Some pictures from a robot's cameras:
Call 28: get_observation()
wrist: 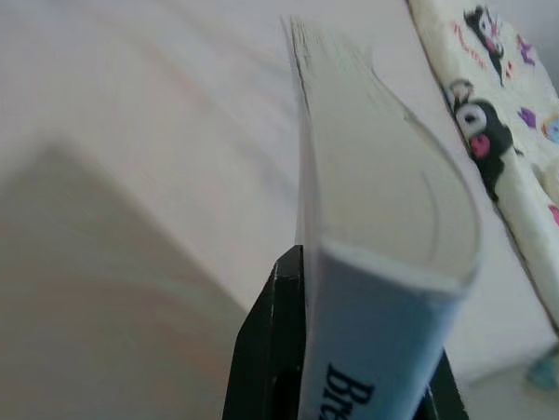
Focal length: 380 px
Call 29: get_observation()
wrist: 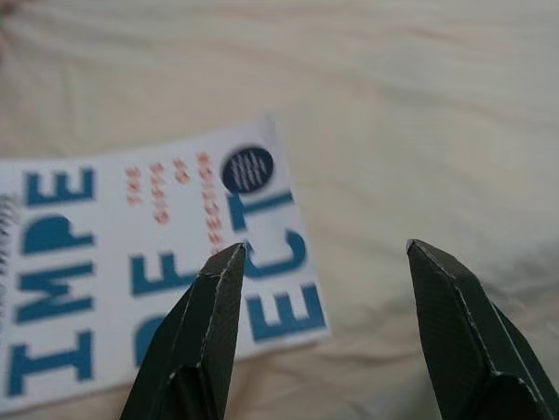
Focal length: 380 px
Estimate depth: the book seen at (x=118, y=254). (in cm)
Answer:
roughly 21.5 cm
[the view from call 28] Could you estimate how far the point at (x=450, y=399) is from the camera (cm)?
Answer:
roughly 6.8 cm
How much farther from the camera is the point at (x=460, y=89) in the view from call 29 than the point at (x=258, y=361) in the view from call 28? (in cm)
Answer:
27.6 cm
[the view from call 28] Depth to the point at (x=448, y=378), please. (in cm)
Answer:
roughly 7.1 cm
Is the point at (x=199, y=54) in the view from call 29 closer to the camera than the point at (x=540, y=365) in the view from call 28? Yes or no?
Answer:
yes
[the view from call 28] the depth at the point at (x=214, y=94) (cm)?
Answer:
roughly 33.5 cm
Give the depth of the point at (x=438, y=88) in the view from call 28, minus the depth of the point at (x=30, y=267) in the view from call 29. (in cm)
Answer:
52.1 cm
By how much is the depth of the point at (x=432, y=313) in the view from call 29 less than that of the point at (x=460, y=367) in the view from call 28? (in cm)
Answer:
30.7 cm
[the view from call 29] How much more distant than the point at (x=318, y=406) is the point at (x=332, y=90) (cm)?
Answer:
roughly 10.3 cm
